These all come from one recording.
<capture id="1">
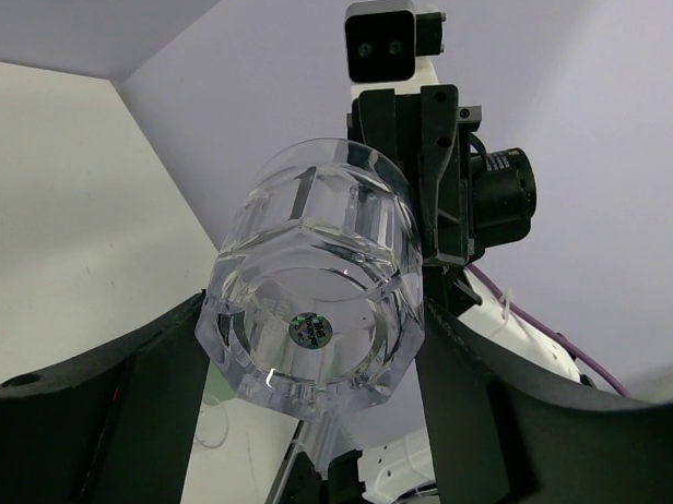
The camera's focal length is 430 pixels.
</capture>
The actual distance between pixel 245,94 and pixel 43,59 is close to 0.30 m.
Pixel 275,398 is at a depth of 0.13 m.
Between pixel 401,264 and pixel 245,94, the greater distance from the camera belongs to pixel 245,94.
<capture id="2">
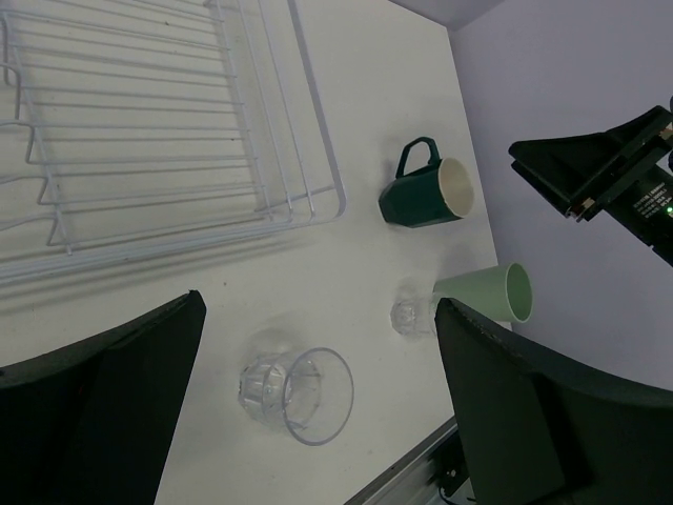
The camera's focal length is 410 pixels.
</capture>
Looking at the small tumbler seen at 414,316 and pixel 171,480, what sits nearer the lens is pixel 171,480.
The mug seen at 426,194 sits 0.53 m from the camera.
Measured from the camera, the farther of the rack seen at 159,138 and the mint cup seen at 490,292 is the mint cup.
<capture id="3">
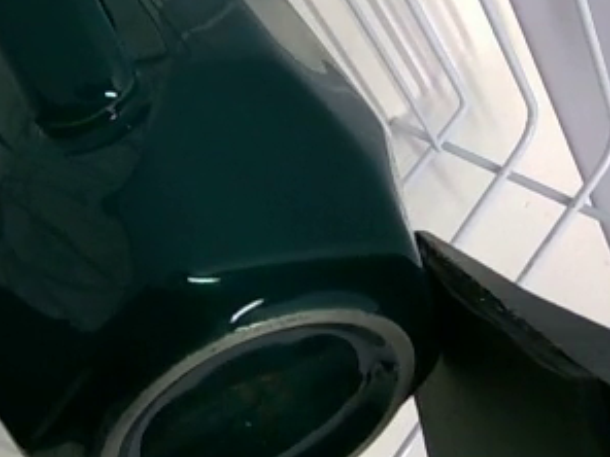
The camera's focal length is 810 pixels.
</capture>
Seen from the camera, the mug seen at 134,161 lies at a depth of 0.10 m.
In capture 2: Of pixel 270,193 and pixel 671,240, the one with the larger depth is pixel 270,193.
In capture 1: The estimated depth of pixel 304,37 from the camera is 0.73 m.
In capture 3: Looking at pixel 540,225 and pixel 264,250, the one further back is pixel 540,225.
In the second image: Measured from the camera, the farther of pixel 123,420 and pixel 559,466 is pixel 123,420.
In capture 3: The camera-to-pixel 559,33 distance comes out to 0.37 m.
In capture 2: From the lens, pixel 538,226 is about 0.81 m away.
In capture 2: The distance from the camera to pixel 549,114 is 0.77 m.
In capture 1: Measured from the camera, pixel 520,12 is 0.67 m away.
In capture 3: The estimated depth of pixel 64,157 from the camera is 0.10 m.
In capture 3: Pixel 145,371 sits 0.09 m from the camera.
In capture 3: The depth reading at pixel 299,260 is 0.09 m.
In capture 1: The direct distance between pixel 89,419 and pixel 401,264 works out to 0.09 m.
